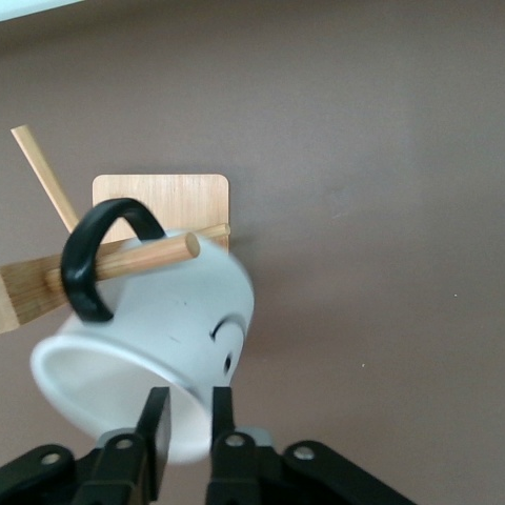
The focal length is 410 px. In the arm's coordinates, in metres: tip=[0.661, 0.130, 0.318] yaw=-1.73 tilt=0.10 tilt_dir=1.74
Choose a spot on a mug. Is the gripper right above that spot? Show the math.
Mug: pixel (160, 341)
Where the gripper would land: (192, 406)
Gap right in the picture ≈ -0.014 m
Gap up in the picture ≈ 0.024 m
Picture right, in the arm's axes = (cos(yaw), sin(yaw)) = (cos(-1.73), sin(-1.73)) = (-0.159, -0.987)
Picture up, in the arm's axes = (-sin(yaw), cos(yaw)) = (0.987, -0.159)
Move = gap right × picture right + gap up × picture up = -0.014 × (-0.159, -0.987) + 0.024 × (0.987, -0.159) = (0.026, 0.010) m
Goal = tip + move = (0.661, 0.130) + (0.026, 0.010) = (0.687, 0.140) m
Length of the move = √(0.026² + 0.010²) = 0.028 m
Lined up (within 0.02 m)? 0.028 ≥ 0.02, so no
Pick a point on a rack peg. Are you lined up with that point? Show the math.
Rack peg: pixel (144, 256)
Where the gripper would land: (192, 406)
Gap right in the picture ≈ -0.016 m
Gap up in the picture ≈ 0.063 m
Picture right, in the arm's axes = (cos(yaw), sin(yaw)) = (cos(-1.73), sin(-1.73)) = (-0.159, -0.987)
Picture up, in the arm's axes = (-sin(yaw), cos(yaw)) = (0.987, -0.159)
Move = gap right × picture right + gap up × picture up = -0.016 × (-0.159, -0.987) + 0.063 × (0.987, -0.159) = (0.065, 0.006) m
Goal = tip + move = (0.661, 0.130) + (0.065, 0.006) = (0.726, 0.136) m
Length of the move = √(0.065² + 0.006²) = 0.065 m
Lined up (within 0.02 m)? 0.065 ≥ 0.02, so no
